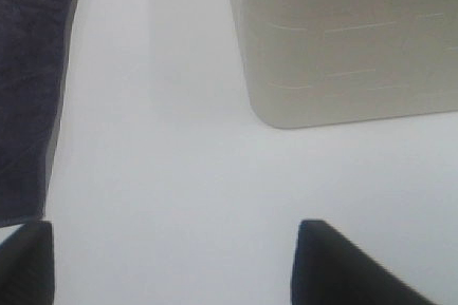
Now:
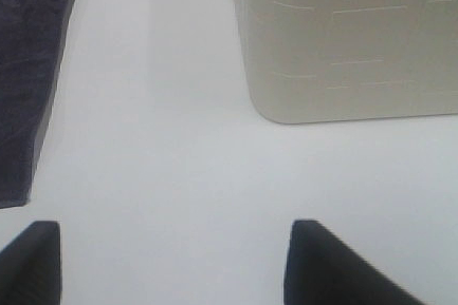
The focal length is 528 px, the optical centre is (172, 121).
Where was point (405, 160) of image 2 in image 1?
[400, 162]
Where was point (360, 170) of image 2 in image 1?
[357, 173]
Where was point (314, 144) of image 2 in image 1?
[313, 148]
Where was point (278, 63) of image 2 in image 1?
[275, 77]
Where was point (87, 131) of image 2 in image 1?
[95, 144]
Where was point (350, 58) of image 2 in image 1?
[344, 70]
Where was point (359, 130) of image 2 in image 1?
[355, 133]
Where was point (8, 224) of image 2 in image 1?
hidden
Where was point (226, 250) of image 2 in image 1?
[233, 257]
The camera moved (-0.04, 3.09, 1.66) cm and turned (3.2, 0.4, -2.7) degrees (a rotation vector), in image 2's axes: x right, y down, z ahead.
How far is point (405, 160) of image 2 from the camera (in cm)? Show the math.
In image 1: (400, 162)
Lens distortion: small
With the camera's turn undone = (400, 162) rotated by (-3.2, -0.4, 2.7) degrees = (394, 202)
Parallax in y = 202 − 160 = 42 px
Pixels from centre = 202 − 121 = 81 px
Depth = (focal length × move down − pixels from centre × move ahead) ÷ parallax = (528 × 3.09 − 81 × 1.66) ÷ 42 = (1631.52 − 134.46) ÷ 42 = 1497.06 ÷ 42 = 35.6 cm
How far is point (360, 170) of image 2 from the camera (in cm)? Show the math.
In image 1: (357, 173)
Lens distortion: small
With the camera's turn undone = (357, 173) rotated by (-3.2, -0.4, 2.7) degrees = (351, 211)
Parallax in y = 211 − 170 = 41 px
Pixels from centre = 211 − 121 = 90 px
Depth = (focal length × move down − pixels from centre × move ahead) ÷ parallax = (528 × 3.09 − 90 × 1.66) ÷ 41 = (1631.52 − 149.4) ÷ 41 = 1482.12 ÷ 41 = 36.1 cm
